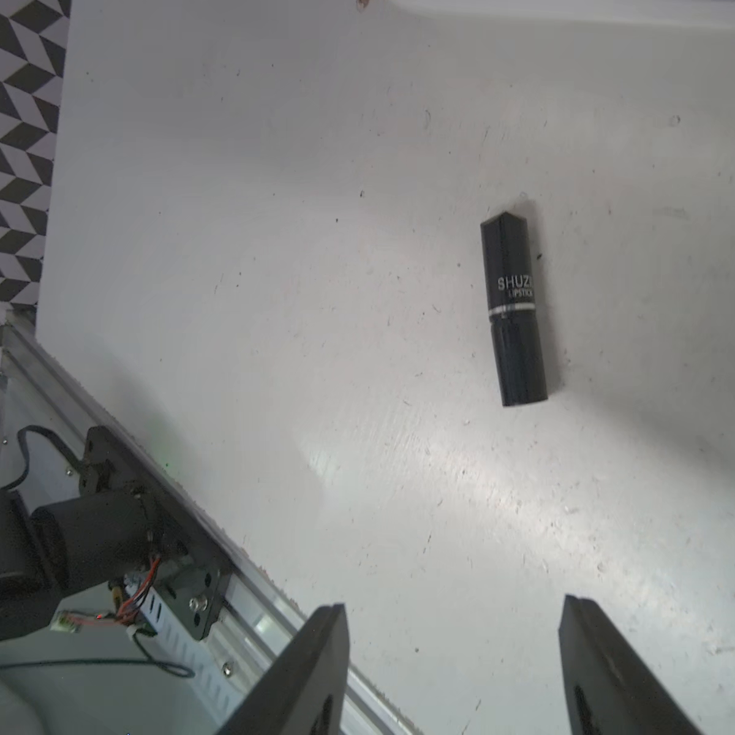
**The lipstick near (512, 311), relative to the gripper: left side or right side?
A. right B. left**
A

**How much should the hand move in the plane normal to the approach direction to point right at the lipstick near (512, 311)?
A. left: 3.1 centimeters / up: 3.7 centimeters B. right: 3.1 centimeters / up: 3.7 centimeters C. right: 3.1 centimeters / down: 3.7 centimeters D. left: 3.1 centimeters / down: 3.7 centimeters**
B

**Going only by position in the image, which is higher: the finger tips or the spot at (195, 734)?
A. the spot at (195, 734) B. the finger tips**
B

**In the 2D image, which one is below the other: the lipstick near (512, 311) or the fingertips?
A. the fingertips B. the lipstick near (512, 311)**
A

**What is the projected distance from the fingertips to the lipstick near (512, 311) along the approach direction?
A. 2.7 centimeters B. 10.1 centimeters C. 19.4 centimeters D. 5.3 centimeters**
B

